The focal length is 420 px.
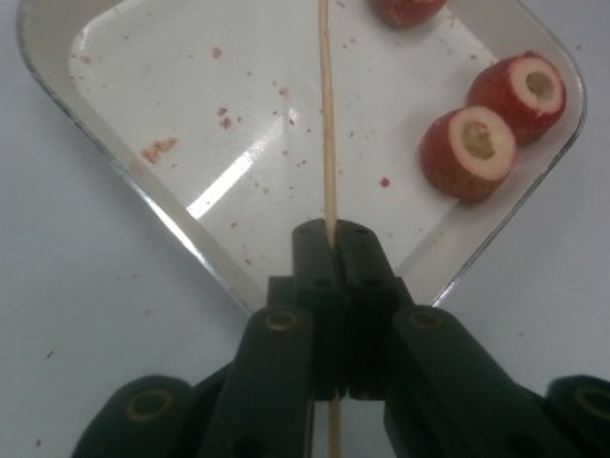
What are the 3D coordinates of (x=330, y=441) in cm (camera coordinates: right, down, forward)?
(0.7, 5.6, 10.8)

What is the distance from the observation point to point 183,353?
0.396 feet

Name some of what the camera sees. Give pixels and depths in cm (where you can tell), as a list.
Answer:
- thin wooden skewer [325,115]: 14.5 cm
- white tray [122,163]

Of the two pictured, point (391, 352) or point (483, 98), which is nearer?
point (391, 352)

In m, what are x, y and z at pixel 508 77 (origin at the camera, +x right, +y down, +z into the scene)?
(0.070, -0.052, 0.144)

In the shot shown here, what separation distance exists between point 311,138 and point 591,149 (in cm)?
12.0

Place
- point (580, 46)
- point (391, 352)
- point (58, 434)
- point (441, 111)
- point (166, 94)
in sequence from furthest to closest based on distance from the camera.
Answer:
point (580, 46)
point (441, 111)
point (166, 94)
point (58, 434)
point (391, 352)

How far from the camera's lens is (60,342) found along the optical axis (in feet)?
0.373

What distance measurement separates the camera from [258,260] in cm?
12.9

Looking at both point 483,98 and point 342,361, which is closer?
point 342,361

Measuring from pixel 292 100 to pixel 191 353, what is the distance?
0.295ft

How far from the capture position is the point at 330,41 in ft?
0.505

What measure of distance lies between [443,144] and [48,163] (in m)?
0.124

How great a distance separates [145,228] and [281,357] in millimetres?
82

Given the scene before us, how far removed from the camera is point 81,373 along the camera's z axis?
0.372 feet

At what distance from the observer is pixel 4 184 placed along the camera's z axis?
0.393 ft

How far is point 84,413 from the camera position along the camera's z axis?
111 millimetres

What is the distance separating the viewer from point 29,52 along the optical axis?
11.1 centimetres
